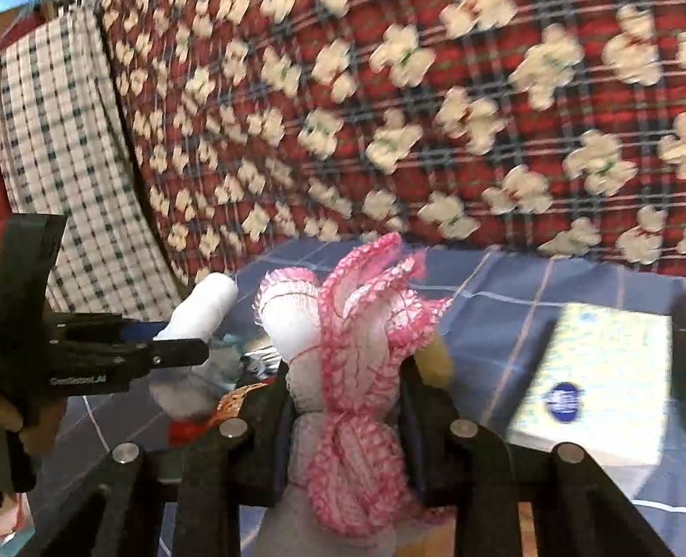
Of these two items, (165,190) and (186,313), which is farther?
(165,190)

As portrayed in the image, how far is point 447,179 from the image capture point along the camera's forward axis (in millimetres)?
400

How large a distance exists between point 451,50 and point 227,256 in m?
0.679

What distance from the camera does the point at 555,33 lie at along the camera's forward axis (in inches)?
9.20

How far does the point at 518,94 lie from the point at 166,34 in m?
0.652

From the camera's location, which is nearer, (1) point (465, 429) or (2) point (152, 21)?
(1) point (465, 429)

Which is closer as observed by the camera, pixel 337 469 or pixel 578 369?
pixel 337 469

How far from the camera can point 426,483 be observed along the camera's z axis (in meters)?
0.065

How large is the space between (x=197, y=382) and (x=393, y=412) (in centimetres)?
26.6

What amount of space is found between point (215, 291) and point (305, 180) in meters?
0.335

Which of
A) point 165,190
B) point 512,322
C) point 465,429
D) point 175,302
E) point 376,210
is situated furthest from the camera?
point 175,302

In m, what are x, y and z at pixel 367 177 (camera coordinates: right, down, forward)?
(0.032, -0.133, 0.466)

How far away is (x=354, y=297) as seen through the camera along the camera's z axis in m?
0.098

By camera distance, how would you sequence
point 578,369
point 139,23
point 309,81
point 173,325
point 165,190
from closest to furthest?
point 578,369
point 173,325
point 309,81
point 139,23
point 165,190

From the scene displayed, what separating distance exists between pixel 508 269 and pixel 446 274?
7.6 centimetres

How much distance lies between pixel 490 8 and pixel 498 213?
9.10 inches

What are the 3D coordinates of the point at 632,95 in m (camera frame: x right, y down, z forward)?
(0.272, -0.168, 0.224)

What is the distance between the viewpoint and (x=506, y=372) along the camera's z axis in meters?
0.269

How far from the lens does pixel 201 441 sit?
0.241ft

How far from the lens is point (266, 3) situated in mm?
385

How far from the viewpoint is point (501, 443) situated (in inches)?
2.77

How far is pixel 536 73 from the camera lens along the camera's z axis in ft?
0.883

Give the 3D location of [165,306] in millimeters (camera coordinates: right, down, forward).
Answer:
(-517, 86, 965)
